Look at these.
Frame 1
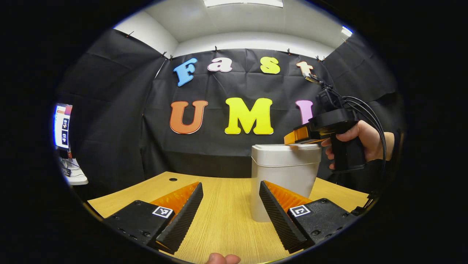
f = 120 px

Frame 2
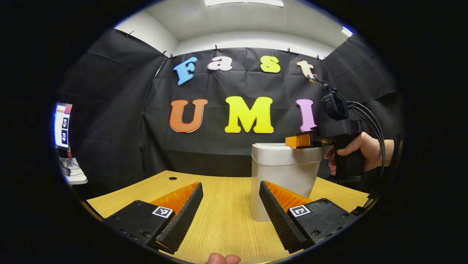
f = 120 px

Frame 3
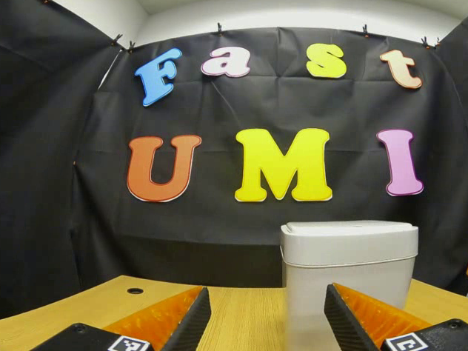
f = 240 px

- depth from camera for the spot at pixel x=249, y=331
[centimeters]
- 40.7 cm
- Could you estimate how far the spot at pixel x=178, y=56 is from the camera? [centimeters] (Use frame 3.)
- 99.1 cm
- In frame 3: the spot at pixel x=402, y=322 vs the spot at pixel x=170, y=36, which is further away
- The spot at pixel x=170, y=36
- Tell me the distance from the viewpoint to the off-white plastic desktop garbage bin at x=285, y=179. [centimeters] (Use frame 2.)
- 24.0 cm
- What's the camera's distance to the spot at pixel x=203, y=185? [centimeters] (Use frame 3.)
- 82.7 cm
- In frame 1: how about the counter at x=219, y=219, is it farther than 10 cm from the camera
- Yes
